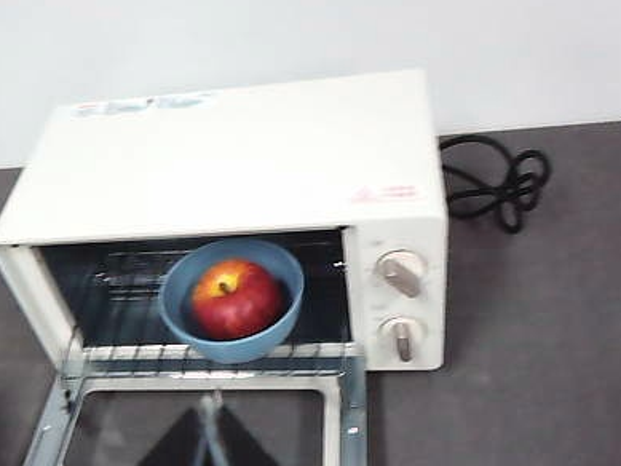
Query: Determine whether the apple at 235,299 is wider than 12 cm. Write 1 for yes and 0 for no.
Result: 0
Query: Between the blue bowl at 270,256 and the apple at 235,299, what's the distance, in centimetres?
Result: Roughly 4.9 cm.
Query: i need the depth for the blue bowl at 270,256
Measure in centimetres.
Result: Roughly 58.3 cm.
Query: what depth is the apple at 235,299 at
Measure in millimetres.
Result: Roughly 564 mm.
